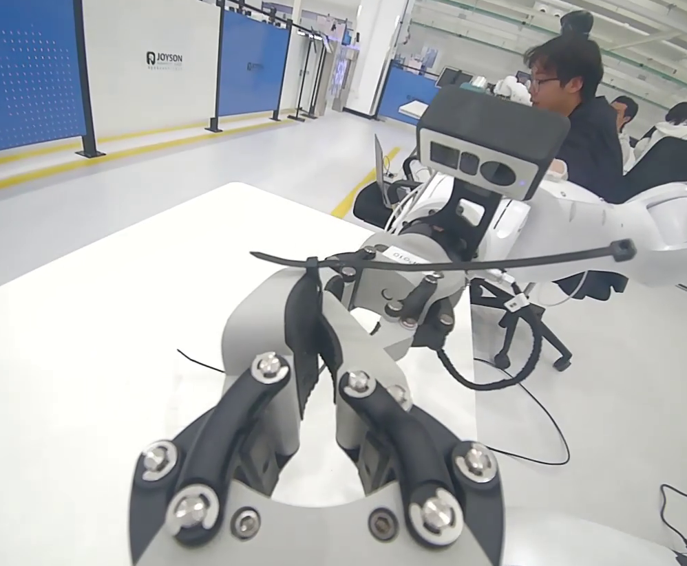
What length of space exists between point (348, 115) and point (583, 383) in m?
5.619

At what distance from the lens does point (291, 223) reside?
0.698 metres

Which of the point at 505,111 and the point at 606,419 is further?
the point at 606,419

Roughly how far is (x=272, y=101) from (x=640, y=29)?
4.792 m

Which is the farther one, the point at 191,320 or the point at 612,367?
the point at 612,367

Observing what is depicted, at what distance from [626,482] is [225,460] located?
168.2 cm

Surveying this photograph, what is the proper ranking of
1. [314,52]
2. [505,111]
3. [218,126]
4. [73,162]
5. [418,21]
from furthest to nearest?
[418,21], [314,52], [218,126], [73,162], [505,111]

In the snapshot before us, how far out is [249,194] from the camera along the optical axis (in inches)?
30.00

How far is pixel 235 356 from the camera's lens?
0.320ft

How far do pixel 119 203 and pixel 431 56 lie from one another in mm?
5391

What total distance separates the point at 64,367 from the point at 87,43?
2.411 metres

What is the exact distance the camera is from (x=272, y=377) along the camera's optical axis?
86 millimetres

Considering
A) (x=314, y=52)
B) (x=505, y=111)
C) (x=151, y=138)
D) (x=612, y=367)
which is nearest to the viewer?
(x=505, y=111)

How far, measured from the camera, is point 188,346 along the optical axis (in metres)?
0.369

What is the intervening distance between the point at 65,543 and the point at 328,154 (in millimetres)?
3780

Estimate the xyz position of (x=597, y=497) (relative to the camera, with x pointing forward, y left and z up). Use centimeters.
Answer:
(109.7, -86.9, -73.2)

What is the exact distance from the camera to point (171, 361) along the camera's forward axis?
0.345 metres

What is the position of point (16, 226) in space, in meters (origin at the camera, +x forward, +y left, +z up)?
(1.344, 1.510, 0.266)

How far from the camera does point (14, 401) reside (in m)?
0.255

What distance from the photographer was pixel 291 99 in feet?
14.501

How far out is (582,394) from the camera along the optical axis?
1.497 meters

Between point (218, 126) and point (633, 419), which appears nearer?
point (633, 419)

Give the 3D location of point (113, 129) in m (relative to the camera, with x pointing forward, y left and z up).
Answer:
(2.145, 1.605, 1.083)
